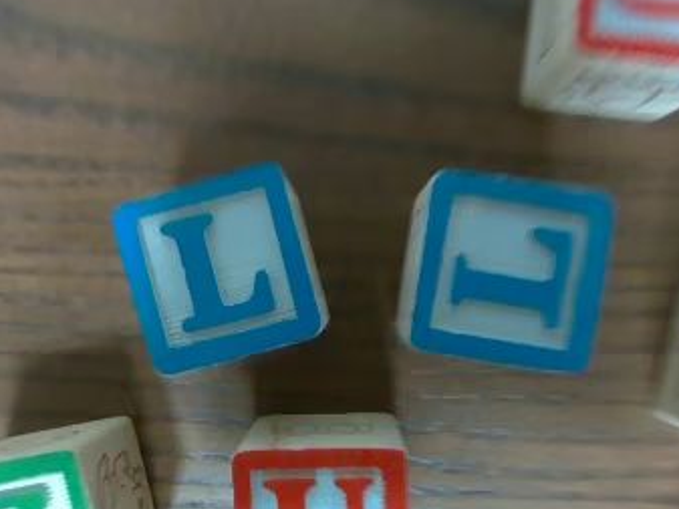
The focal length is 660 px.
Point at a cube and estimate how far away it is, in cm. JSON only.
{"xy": [508, 236], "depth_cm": 10.7}
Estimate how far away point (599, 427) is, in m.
0.138
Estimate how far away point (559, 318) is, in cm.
10.7
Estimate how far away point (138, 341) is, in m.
0.141
